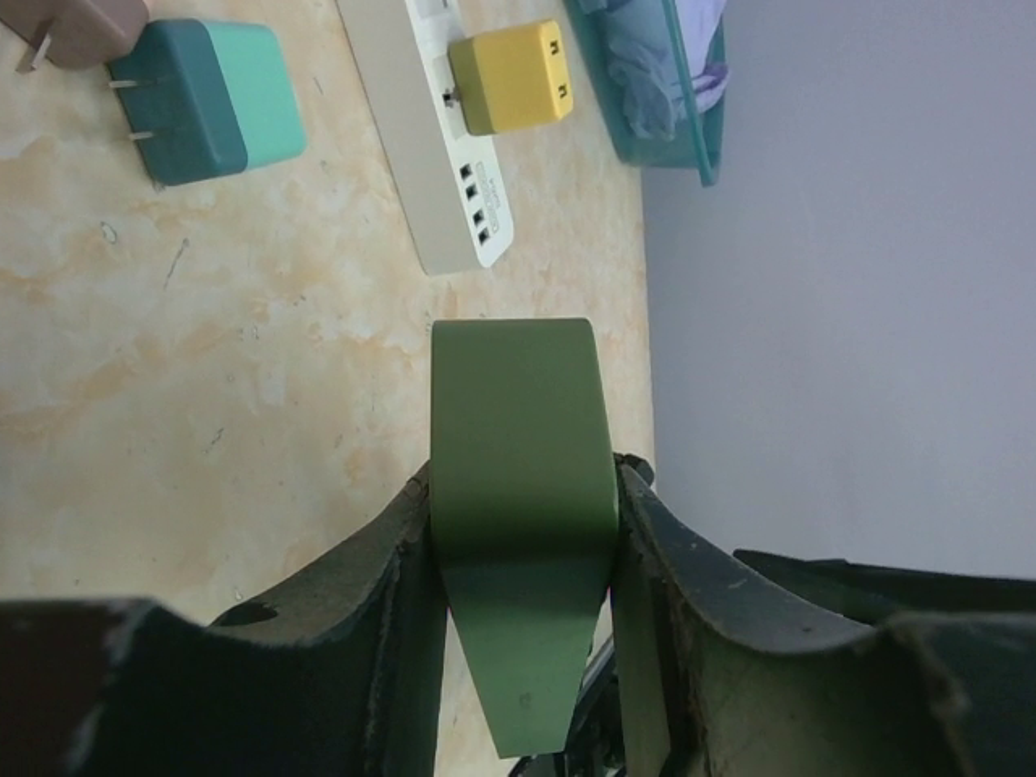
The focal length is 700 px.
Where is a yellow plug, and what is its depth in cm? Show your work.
Pixel: (507, 60)
Edges: (459, 89), (566, 67)
Apparent size = √((566 - 459)² + (89 - 67)²) = 109 px
Physical size ≈ 4.8 cm
Distance from the camera = focal length · physical size / apparent size = 700 · 4.8 / 109 = 30.8 cm
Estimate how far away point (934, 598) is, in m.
0.241
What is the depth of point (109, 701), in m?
0.032
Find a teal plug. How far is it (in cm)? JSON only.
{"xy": [203, 81], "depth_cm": 18.9}
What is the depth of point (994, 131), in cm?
68.3
